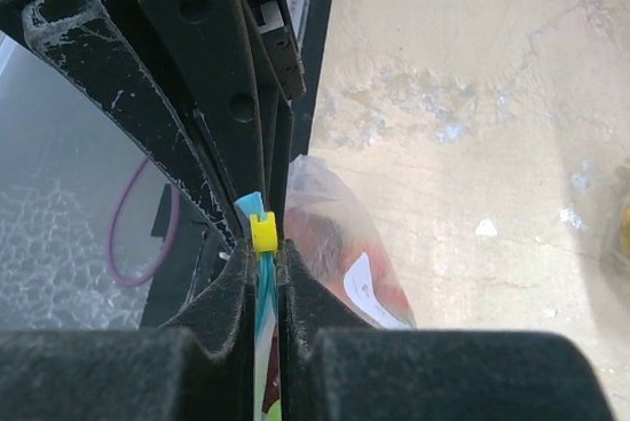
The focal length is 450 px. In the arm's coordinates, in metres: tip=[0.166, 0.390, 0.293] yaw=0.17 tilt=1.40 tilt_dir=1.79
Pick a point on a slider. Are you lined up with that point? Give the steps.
Slider: pixel (262, 230)
Spot straight below the gripper: (364, 367)
Gap right in the picture: about 0.001 m
Gap up in the picture: about 0.004 m
Picture right, in the arm's axes = (cos(yaw), sin(yaw)) = (cos(0.17), sin(0.17)) = (0.986, 0.169)
Picture up, in the arm's axes = (-sin(yaw), cos(yaw)) = (-0.169, 0.986)
Move = gap right * picture right + gap up * picture up = 0.001 * (0.986, 0.169) + 0.004 * (-0.169, 0.986) = (0.000, 0.004) m
Goal = tip + move = (0.166, 0.390) + (0.000, 0.004) = (0.166, 0.394) m
Length of the move = sqrt(0.000^2 + 0.004^2) = 0.004 m
Lined up (within 0.02 m)? 0.004 < 0.02, so yes
